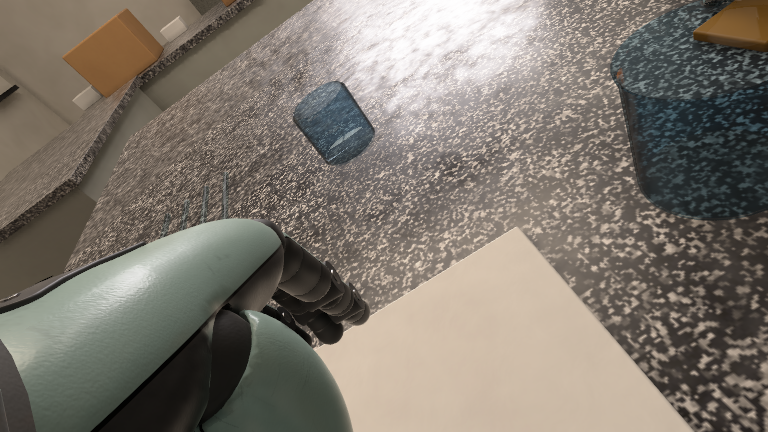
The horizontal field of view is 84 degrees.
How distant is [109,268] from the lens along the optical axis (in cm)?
7.8

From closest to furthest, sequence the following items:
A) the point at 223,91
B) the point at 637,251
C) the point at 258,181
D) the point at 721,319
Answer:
1. the point at 721,319
2. the point at 637,251
3. the point at 258,181
4. the point at 223,91

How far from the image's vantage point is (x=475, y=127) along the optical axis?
1.827ft

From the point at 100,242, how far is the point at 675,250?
1.136 meters

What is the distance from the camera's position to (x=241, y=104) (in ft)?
3.884

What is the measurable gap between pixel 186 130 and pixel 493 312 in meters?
1.219

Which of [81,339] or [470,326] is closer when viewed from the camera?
[81,339]

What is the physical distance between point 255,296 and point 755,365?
0.994 feet

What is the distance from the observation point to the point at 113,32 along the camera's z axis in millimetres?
2779

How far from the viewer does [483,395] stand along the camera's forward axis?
1.047 ft

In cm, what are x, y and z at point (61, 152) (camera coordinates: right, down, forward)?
(-168.3, -33.1, 223.5)

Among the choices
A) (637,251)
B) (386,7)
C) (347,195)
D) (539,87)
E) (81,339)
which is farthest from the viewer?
(386,7)

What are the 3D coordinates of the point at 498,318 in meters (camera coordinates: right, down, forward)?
(0.095, 0.085, 0.354)

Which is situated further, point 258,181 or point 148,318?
point 258,181

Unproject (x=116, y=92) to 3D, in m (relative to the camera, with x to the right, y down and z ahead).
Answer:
(-1.732, -0.800, 2.773)

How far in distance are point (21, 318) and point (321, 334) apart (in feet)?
0.514

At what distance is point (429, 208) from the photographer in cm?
49.8

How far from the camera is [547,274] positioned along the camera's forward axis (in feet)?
1.174

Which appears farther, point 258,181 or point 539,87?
point 258,181

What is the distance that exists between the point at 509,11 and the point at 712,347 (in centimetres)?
62.5

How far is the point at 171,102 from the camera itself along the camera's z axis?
3.037 meters

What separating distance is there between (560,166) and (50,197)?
1.925 m

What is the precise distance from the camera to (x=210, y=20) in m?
2.930
